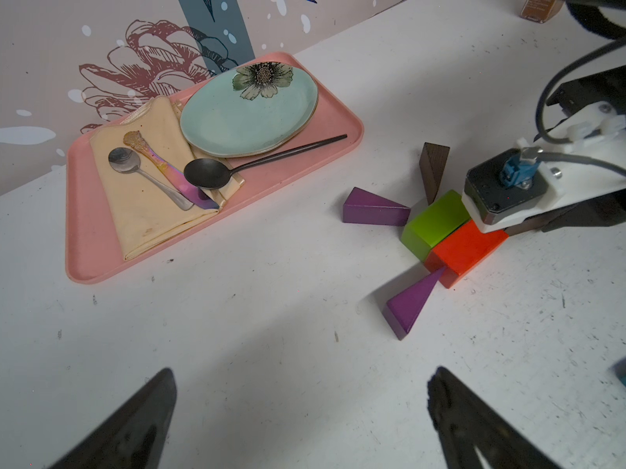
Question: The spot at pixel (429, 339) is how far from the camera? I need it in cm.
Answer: That's 22 centimetres.

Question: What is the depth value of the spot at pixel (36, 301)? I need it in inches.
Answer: Somewhere near 11 inches.

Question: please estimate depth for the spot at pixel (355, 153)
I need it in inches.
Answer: The spot at pixel (355, 153) sits about 13 inches away.

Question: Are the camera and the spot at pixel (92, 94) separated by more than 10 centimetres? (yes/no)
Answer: Yes.

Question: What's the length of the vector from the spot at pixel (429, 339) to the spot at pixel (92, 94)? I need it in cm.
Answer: The distance is about 52 centimetres.

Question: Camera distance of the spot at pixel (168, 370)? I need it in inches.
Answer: It's 4 inches away.

